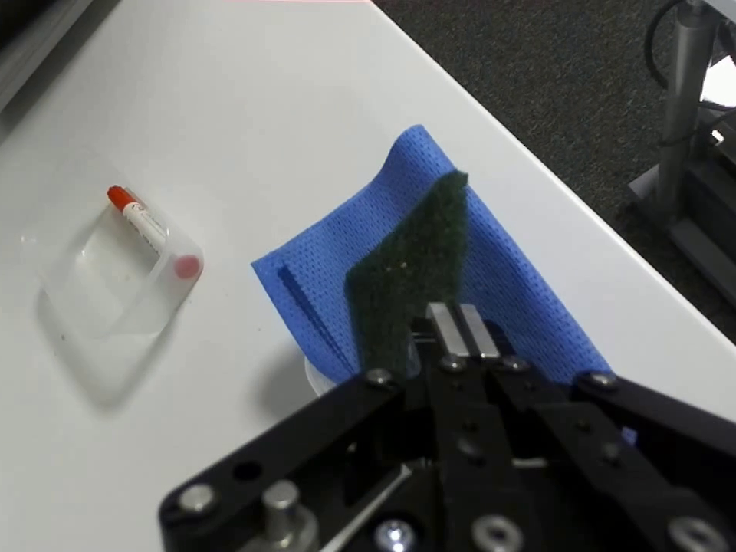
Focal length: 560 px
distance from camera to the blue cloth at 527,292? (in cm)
23.6 centimetres

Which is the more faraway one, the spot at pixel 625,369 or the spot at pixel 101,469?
the spot at pixel 101,469

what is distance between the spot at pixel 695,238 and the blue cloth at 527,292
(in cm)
100.4 centimetres

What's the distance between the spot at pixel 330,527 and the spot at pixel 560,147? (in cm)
129.9 centimetres

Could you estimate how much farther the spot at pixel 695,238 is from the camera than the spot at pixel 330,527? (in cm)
97.4 centimetres

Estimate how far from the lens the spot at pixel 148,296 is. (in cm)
40.5 centimetres

